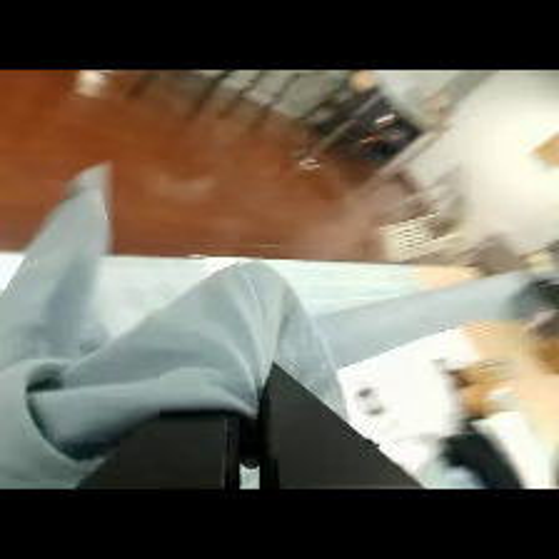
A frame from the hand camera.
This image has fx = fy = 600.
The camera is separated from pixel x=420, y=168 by 13.0 feet.
